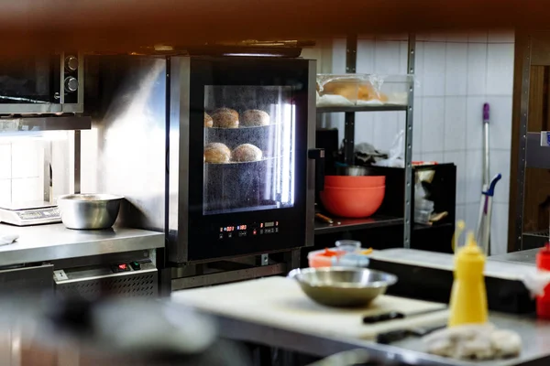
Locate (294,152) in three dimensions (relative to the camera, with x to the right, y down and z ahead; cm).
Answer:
(8, -12, 349)

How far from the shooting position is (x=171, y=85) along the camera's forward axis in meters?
3.10

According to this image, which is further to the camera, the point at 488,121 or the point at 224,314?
the point at 488,121

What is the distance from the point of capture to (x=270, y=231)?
345 centimetres

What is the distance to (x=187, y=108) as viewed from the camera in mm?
3104

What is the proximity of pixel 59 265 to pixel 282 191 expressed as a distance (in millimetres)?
1006

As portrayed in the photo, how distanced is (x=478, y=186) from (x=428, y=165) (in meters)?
1.15

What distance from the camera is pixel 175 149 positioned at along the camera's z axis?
3.12 metres

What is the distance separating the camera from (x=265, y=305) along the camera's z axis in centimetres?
34

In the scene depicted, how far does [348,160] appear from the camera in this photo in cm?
417

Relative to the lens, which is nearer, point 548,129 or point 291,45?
point 291,45

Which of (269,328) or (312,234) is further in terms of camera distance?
(312,234)

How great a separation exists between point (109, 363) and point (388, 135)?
4398 millimetres

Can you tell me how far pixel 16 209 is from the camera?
3137 millimetres

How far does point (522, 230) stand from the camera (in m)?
4.00

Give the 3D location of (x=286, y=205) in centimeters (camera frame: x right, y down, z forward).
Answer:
(5, 9, 350)

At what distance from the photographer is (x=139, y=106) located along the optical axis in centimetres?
321

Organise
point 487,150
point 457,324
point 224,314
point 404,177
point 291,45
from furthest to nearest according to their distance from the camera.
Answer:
point 487,150 → point 404,177 → point 457,324 → point 224,314 → point 291,45

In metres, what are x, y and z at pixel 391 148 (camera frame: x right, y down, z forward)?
(0.57, -0.17, 4.27)

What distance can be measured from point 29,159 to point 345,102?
1319mm

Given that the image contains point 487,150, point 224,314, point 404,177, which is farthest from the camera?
point 487,150

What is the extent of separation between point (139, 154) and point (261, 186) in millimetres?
496

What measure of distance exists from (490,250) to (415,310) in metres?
4.71
